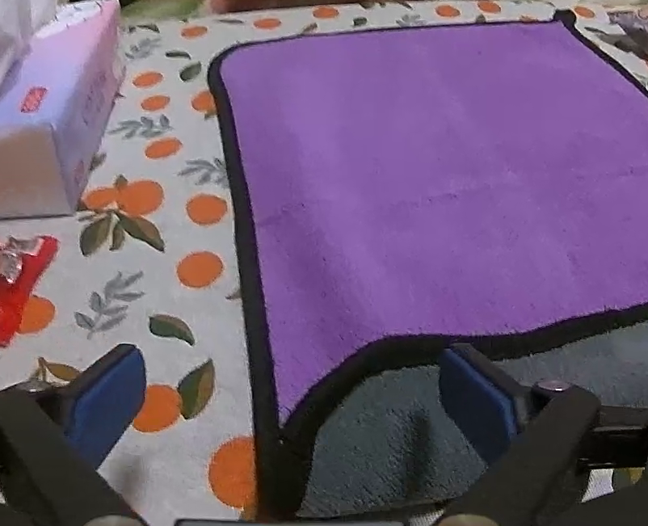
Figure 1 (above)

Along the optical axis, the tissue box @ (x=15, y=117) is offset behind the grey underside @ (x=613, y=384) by 0.048 m.
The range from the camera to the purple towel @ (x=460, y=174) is 0.305 m.
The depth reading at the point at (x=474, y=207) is 0.288 m.
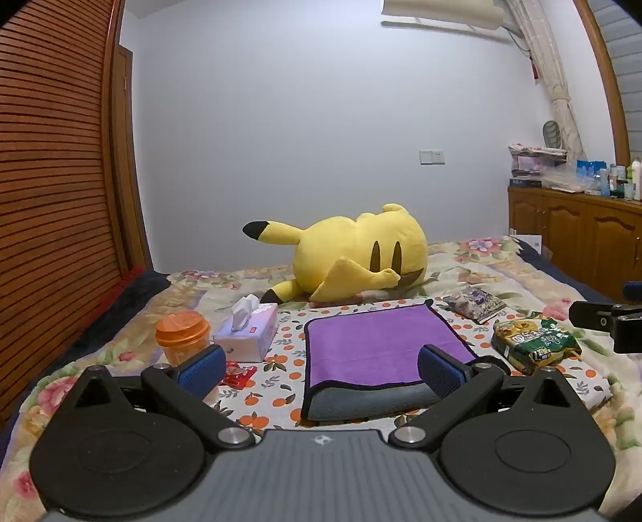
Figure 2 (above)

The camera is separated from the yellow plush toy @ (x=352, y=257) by 0.796 m.
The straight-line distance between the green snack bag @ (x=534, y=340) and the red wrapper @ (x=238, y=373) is 0.504 m.
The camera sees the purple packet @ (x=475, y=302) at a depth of 0.605 m.
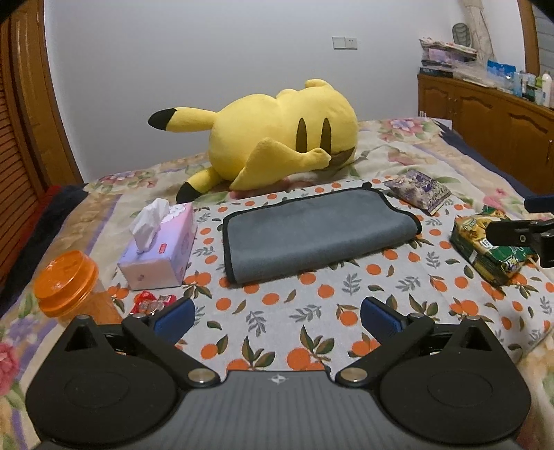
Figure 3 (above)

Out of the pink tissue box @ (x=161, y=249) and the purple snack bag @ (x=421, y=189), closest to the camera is the pink tissue box.
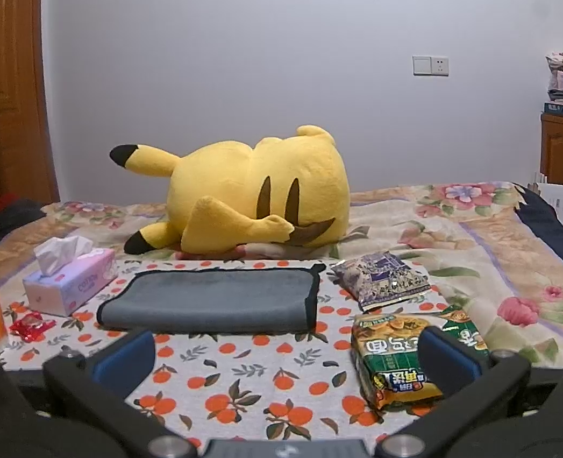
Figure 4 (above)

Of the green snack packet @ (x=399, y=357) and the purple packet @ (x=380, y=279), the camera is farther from the purple packet.
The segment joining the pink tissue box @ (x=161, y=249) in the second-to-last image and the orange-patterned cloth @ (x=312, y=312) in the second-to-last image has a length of 0.219 m.
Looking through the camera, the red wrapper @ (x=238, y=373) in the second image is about 0.473 m away.
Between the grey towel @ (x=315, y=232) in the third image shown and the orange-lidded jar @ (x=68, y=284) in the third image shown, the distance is 0.336 m.
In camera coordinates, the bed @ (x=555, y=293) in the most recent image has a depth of 0.545 m.
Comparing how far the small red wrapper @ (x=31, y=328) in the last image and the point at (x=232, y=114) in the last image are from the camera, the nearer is the small red wrapper @ (x=31, y=328) in the last image.
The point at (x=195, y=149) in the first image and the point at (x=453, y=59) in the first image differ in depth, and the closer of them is the point at (x=195, y=149) in the first image.
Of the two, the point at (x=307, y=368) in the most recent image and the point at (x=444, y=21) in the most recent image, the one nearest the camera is the point at (x=307, y=368) in the most recent image.
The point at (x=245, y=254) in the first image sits 0.266 m from the camera.
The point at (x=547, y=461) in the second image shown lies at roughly 0.041 m from the camera.
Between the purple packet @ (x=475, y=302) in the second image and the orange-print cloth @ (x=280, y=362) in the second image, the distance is 0.436 m.
